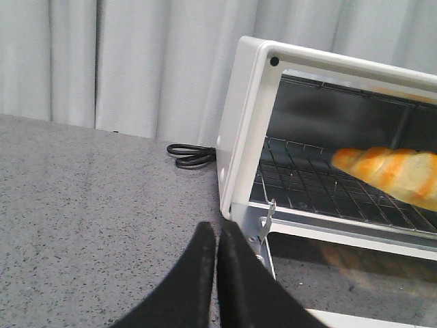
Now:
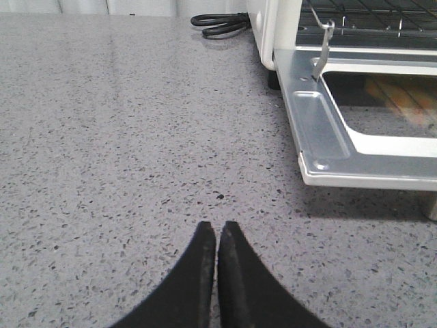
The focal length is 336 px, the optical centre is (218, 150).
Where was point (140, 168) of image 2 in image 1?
[100, 311]
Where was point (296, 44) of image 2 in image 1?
[250, 200]
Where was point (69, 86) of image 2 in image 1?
[48, 208]
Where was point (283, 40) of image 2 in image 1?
[239, 197]
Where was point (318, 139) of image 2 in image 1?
hidden
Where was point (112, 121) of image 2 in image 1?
[82, 254]
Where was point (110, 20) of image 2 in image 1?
[95, 136]
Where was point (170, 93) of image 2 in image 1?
[138, 226]
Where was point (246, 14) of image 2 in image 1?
[214, 150]
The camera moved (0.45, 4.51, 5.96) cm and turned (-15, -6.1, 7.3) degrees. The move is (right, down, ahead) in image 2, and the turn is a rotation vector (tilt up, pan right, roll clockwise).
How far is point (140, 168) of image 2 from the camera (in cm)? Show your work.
Match in image 1: (100, 311)
Lens distortion: small
With the camera's turn undone = (100, 311) rotated by (15, 6.1, -7.3) degrees = (161, 220)
Disparity in y = 220 - 168 = 52 px
Pixels from centre = 220 - 150 = 70 px
Depth = (focal length * move down - pixels from centre * move ahead) / disparity = (336 * 4.51 - 70 * 5.96) / 52 = (1515.36 - 417.2) / 52 = 1098.16 / 52 = 21.1 cm
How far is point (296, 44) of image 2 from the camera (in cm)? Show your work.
Match in image 1: (250, 200)
Lens distortion: small
With the camera's turn undone = (250, 200) rotated by (15, 6.1, -7.3) degrees = (287, 105)
Disparity in y = 105 - 44 = 61 px
Pixels from centre = 105 - 150 = -45 px
Depth = (focal length * move down - pixels from centre * move ahead) / disparity = (336 * 4.51 - (-45) * 5.96) / 61 = (1515.36 - (-268.2)) / 61 = 1783.56 / 61 = 29.2 cm
